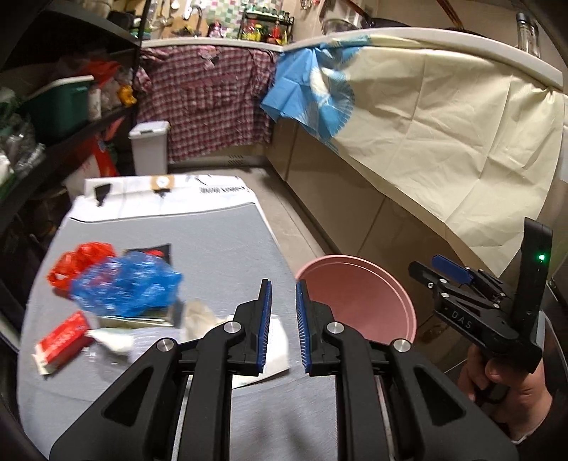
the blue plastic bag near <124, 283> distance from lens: 177 millimeters.
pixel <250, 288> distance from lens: 295 millimeters.
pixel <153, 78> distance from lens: 779 millimeters.
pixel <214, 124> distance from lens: 1097 millimeters.
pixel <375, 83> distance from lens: 412 millimeters.
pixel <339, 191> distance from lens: 710 millimeters.
